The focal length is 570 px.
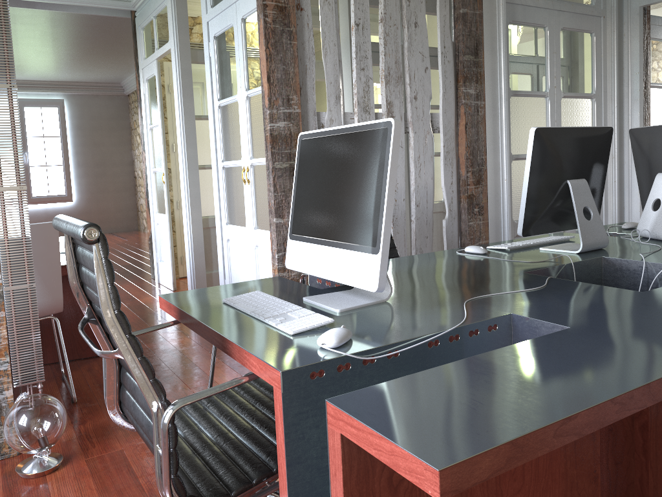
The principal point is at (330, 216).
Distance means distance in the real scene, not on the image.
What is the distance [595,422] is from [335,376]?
1.55ft

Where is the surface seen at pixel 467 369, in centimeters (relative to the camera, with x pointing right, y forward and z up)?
(25, 103, -28)

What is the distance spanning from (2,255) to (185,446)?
4.29 feet

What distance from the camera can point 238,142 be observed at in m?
3.85

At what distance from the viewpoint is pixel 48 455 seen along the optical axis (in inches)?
88.5

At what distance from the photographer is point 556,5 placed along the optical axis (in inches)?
151

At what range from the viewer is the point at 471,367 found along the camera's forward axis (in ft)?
3.41

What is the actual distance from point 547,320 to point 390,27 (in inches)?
88.3

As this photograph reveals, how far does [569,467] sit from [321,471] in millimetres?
529

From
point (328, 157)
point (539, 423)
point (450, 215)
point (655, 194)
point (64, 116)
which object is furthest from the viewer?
point (64, 116)

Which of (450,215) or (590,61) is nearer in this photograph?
(450,215)

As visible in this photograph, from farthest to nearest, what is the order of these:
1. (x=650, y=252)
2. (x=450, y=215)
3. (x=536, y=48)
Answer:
(x=536, y=48) → (x=450, y=215) → (x=650, y=252)

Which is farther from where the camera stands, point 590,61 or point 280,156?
point 590,61

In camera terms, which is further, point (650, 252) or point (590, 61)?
point (590, 61)

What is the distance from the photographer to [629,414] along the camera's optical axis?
91 cm

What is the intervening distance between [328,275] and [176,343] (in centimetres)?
254

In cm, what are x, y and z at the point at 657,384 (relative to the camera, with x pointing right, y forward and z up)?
(54, 95, -28)

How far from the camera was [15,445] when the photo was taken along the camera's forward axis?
211 cm

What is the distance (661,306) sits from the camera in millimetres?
1382

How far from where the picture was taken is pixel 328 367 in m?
1.12

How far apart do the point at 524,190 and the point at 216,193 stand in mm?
2594

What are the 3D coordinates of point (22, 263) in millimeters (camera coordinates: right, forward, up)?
(-1242, 2307, -188)

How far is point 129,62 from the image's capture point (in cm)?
948
